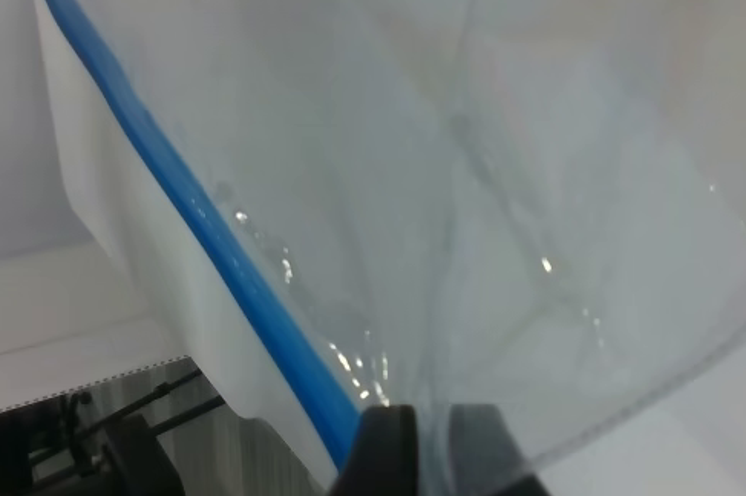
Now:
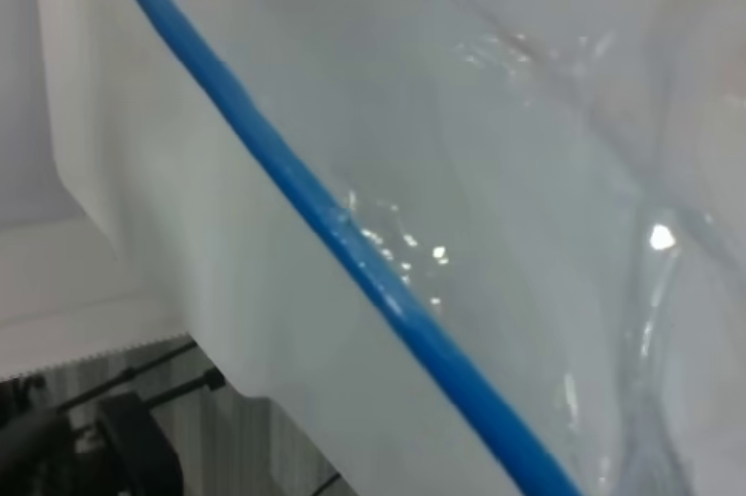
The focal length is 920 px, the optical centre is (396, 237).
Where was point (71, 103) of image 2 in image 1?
[75, 130]
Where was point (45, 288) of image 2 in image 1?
[70, 310]
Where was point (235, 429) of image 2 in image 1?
[273, 441]
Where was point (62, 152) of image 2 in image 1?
[70, 178]
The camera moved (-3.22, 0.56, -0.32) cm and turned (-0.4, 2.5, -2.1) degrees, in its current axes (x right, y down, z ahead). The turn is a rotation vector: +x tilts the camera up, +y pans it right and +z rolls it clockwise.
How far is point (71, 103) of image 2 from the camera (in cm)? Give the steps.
Same point in image 1: (75, 130)
Lens distortion: small
With the camera's turn undone = (75, 130) rotated by (0.4, -2.5, 2.1) degrees = (33, 109)
Shift in x = 33 - 71 = -38 px
Pixels from centre = 33 - 396 = -363 px
Depth = (focal length × move right - pixels from centre × move ahead) / shift = (920 × (-3.22) - (-363) × (-0.32)) / (-38) = (-2962.4 - 116.16) / (-38) = -3078.56 / (-38) = 81.0 cm
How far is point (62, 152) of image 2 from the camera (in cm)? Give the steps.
Same point in image 1: (70, 178)
Lens distortion: small
With the camera's turn undone = (70, 178) rotated by (0.4, -2.5, 2.1) degrees = (26, 158)
Shift in x = 26 - 62 = -36 px
Pixels from centre = 26 - 396 = -370 px
Depth = (focal length × move right - pixels from centre × move ahead) / shift = (920 × (-3.22) - (-370) × (-0.32)) / (-36) = (-2962.4 - 118.4) / (-36) = -3080.8 / (-36) = 85.6 cm
